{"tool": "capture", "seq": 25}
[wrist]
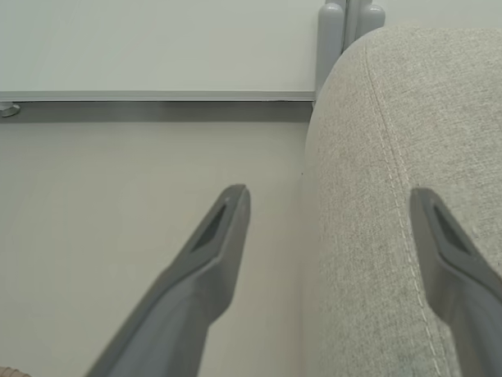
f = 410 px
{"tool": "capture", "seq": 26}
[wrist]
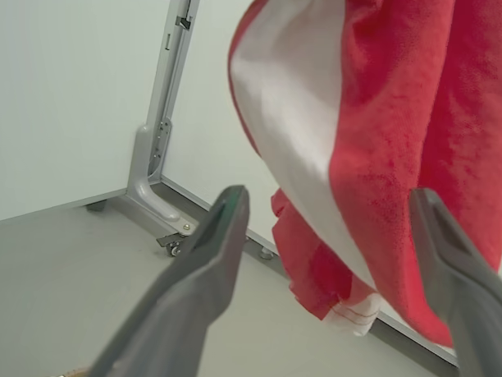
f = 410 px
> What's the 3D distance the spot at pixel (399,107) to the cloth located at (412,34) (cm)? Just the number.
2.2
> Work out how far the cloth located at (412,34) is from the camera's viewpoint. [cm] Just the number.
11.2
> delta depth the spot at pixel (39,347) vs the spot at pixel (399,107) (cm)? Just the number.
59.9
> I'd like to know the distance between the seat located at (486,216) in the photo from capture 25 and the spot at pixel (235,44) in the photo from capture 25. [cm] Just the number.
55.5
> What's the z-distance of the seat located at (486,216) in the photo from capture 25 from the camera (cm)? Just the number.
16.1
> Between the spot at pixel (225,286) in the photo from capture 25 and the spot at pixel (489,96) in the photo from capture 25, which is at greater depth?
spot at pixel (489,96) in the photo from capture 25
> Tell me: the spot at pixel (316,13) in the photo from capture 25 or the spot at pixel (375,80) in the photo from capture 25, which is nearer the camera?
spot at pixel (375,80) in the photo from capture 25
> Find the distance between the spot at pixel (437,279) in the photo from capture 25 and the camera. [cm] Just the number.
8.1
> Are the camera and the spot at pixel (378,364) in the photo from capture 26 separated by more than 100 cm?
No.
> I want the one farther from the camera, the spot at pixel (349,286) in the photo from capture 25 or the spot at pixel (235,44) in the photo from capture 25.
spot at pixel (235,44) in the photo from capture 25
